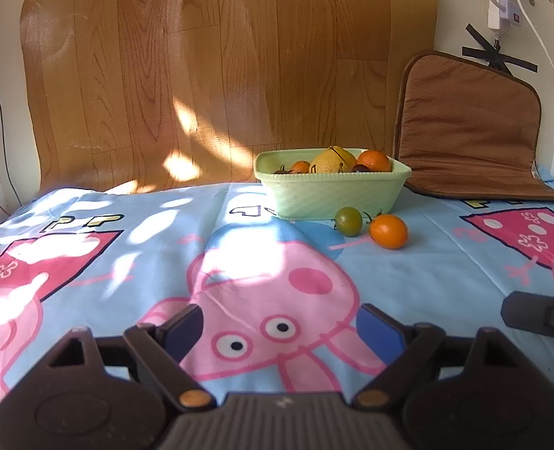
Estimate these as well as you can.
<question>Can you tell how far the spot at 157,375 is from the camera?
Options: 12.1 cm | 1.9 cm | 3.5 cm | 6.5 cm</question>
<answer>6.5 cm</answer>
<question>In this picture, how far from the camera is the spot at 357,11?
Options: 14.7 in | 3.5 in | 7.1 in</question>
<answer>14.7 in</answer>
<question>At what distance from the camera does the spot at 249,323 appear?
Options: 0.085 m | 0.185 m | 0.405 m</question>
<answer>0.185 m</answer>
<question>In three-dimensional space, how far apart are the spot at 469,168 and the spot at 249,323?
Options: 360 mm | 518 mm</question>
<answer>518 mm</answer>
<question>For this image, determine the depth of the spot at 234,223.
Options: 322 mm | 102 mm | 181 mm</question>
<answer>322 mm</answer>
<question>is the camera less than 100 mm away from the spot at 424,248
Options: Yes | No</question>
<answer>No</answer>
